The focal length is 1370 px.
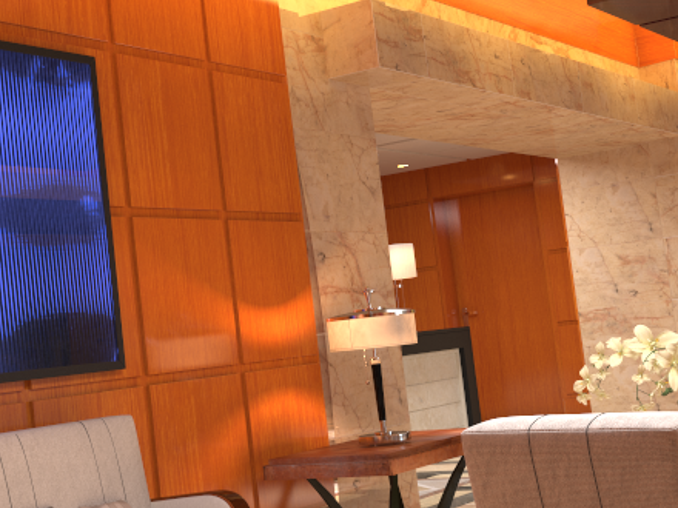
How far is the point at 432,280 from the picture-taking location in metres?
16.3

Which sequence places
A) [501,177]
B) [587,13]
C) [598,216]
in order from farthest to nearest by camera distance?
1. [501,177]
2. [598,216]
3. [587,13]

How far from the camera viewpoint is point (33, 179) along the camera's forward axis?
19.0 ft

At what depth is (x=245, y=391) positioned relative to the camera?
278 inches

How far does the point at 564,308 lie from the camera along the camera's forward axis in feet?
50.8

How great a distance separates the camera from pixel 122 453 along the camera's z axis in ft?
18.7

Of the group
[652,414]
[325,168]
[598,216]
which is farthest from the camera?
[598,216]

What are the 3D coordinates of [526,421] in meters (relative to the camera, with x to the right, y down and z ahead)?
(0.37, 0.34, 2.82)

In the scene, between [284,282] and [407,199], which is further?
[407,199]

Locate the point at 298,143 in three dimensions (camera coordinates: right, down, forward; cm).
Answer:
(-24, -64, 792)

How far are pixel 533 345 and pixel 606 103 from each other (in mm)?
5023

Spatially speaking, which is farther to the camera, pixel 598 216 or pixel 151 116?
pixel 598 216

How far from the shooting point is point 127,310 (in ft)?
20.7

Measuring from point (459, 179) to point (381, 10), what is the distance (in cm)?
794

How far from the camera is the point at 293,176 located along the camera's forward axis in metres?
7.75

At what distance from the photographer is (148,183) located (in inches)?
259

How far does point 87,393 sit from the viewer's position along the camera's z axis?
237 inches

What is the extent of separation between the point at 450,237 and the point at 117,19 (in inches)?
408

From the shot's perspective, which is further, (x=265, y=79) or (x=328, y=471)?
(x=265, y=79)

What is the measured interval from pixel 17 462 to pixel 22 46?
1.83 meters

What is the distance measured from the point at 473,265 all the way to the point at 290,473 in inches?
389

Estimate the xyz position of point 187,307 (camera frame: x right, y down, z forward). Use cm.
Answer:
(-75, 26, 672)

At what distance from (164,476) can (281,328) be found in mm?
1320
